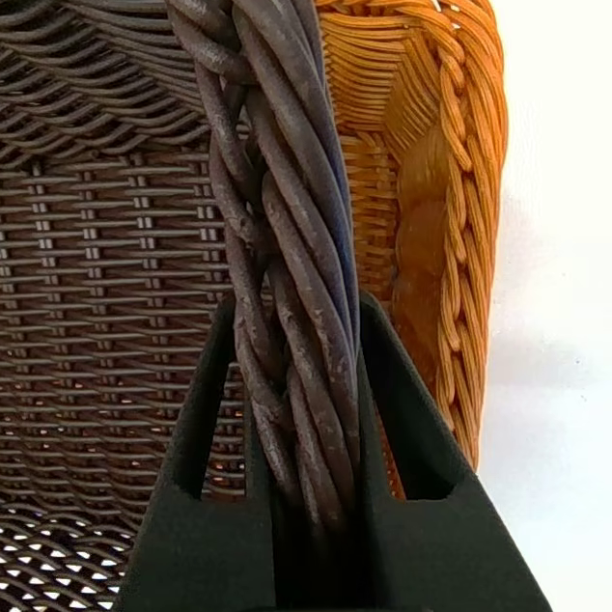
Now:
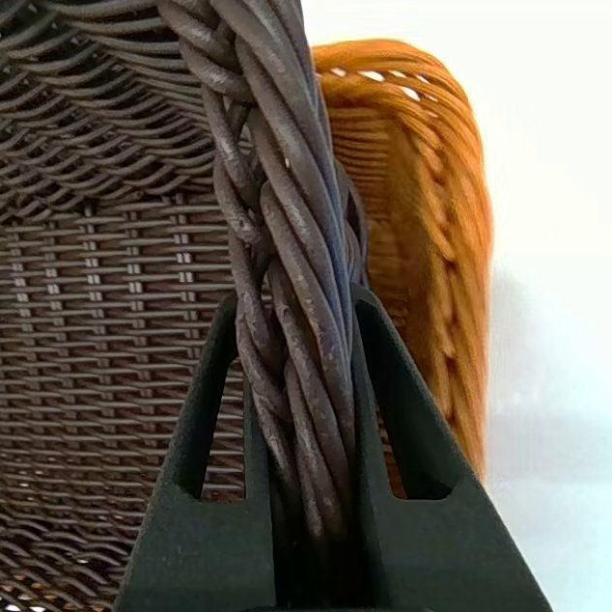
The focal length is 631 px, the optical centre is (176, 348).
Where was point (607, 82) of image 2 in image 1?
[550, 40]
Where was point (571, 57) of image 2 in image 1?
[523, 12]
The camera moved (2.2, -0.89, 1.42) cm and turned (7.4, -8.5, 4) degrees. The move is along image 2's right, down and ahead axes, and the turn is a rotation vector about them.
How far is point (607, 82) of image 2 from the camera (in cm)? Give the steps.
Same point in image 1: (550, 40)
Lens distortion: too large to triangulate
Estimated depth ≈ 24.4 cm
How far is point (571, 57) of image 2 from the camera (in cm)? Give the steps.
Same point in image 1: (523, 12)
Lens distortion: too large to triangulate
Estimated depth ≈ 24.7 cm
